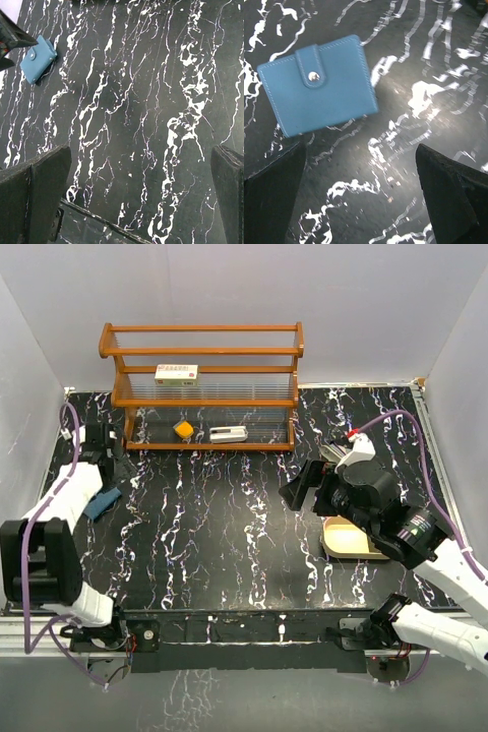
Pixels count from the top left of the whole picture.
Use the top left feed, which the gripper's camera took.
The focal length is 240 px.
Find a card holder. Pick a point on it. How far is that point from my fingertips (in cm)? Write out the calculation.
Where the fingertips would meet: at (140, 149), depth ≈ 14.9 cm
Card holder: at (38, 58), depth ≈ 59.2 cm
Ahead = object depth - fingertip depth = 59.2 - 14.9 = 44.3 cm
Right of the fingertips ≈ -27.7 cm
Down from the fingertips ≈ -17.5 cm
Straight-line distance = sqrt(ahead^2 + right^2 + down^2) = sqrt(44.3^2 + (-27.7)^2 + (-17.5)^2) = 55.1 cm
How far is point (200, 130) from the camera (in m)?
0.385
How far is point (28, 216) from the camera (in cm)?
9.3
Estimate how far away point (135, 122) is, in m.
0.448
